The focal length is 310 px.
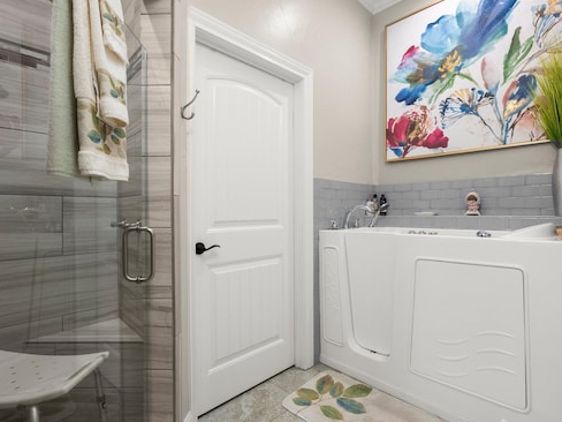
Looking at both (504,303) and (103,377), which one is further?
(504,303)

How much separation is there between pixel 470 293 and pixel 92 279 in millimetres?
1628

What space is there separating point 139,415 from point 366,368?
1270 mm

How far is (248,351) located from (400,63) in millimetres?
2439

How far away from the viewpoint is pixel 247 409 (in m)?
1.63

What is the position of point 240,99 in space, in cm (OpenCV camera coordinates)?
(-24, -65, 181)

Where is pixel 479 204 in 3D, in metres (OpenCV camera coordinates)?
(1.39, -0.04, 2.13)

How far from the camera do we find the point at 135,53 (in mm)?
1127

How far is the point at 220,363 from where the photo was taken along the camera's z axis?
66.3 inches

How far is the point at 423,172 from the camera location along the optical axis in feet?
7.92

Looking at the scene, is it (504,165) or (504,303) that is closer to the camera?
(504,303)

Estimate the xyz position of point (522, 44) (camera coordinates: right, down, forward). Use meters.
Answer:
(1.54, -1.06, 1.95)

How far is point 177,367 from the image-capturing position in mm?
1244

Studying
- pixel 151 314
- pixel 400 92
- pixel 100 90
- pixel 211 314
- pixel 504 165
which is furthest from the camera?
pixel 400 92

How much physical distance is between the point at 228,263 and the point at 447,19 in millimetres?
2344

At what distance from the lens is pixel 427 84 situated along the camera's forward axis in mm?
2353

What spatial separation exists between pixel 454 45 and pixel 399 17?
0.57 metres

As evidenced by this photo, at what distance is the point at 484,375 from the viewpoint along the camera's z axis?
4.60ft

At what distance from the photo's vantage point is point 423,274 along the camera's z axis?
1602 millimetres

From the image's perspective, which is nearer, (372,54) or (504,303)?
(504,303)

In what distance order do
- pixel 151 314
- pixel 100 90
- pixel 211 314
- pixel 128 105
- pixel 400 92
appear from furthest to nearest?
pixel 400 92
pixel 211 314
pixel 151 314
pixel 128 105
pixel 100 90

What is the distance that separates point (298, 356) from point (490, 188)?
175 centimetres

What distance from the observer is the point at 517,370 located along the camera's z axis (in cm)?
131
